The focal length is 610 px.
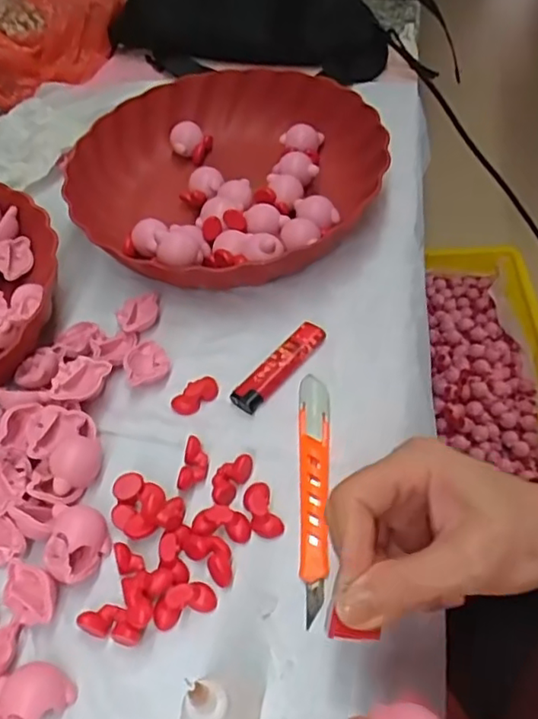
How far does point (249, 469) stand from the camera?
0.350m

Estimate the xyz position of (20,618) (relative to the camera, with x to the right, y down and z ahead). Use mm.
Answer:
(-127, 132, 309)

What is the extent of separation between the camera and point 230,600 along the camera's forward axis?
1.030 ft

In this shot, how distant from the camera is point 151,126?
534 millimetres

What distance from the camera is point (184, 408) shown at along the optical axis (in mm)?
379

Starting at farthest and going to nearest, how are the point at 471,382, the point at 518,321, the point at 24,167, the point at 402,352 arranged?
the point at 518,321 → the point at 471,382 → the point at 24,167 → the point at 402,352

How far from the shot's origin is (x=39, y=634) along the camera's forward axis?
0.308 metres

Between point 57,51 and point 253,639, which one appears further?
point 57,51

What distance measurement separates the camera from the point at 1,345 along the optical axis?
16.17 inches

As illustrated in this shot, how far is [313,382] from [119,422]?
0.124 m

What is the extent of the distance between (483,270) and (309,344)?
1.029 m

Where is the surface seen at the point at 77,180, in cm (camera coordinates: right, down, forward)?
(-15.0, -14.0, 47.1)

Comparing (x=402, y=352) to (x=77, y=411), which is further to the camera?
(x=402, y=352)

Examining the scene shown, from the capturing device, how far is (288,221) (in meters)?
0.445

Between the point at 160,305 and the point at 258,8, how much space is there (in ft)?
1.271

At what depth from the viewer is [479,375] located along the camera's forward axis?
1127 mm

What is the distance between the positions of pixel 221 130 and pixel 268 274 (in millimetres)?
214

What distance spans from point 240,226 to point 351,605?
28.4 centimetres

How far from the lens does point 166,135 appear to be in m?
0.540

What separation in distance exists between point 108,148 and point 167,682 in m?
0.404

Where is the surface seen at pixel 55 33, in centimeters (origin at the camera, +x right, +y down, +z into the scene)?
(-21.4, -32.7, 60.1)

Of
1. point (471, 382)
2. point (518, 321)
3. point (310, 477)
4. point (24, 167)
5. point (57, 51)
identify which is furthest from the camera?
point (518, 321)
